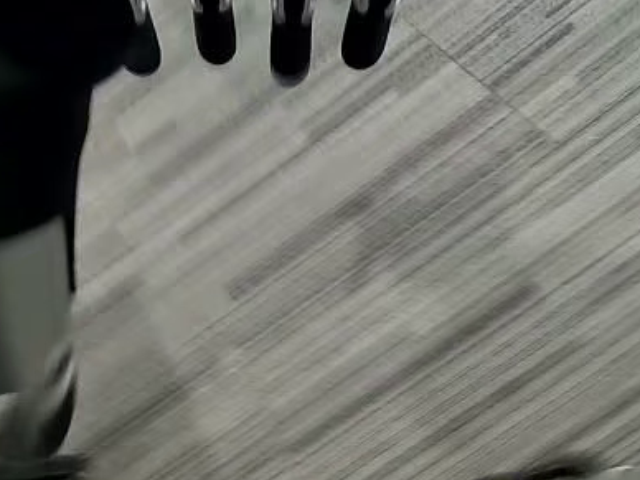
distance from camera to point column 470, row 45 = 71.4 cm
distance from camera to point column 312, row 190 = 70.7 cm
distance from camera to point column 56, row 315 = 9.2 cm
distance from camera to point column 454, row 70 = 71.0 cm
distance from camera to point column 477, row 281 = 62.0 cm
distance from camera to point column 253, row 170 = 74.0 cm
